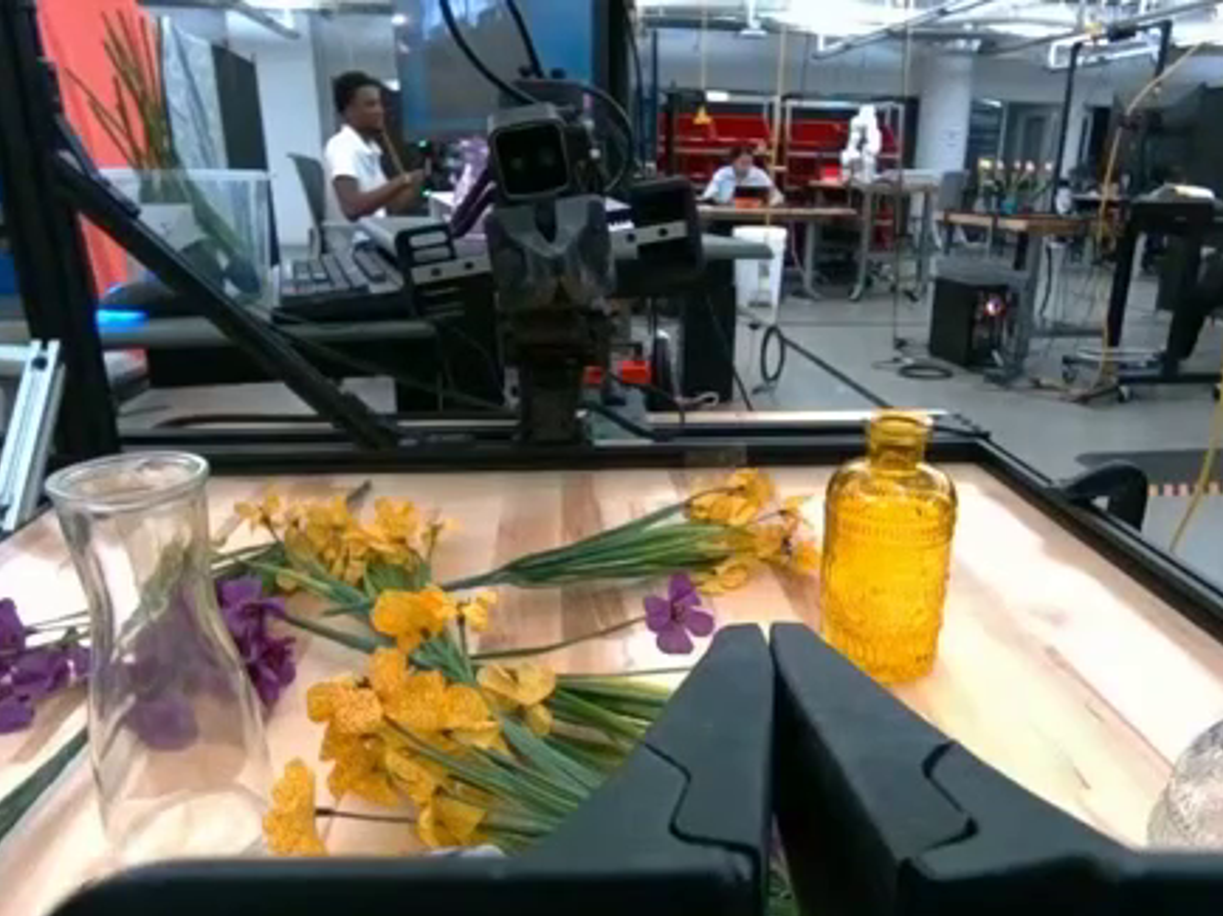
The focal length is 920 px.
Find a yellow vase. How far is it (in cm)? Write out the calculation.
Position in the image: (889, 494)
Opposite edges: (823, 543), (947, 551)
Apparent size = sqrt((947 - 823)**2 + (551 - 543)**2) = 124 px
Physical size ~ 6.1 cm
Depth = focal length * physical size / apparent size = 920 * 6.1 / 124 = 45.3 cm
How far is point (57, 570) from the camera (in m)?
0.55
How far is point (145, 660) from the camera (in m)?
0.29
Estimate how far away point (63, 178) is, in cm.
64.4
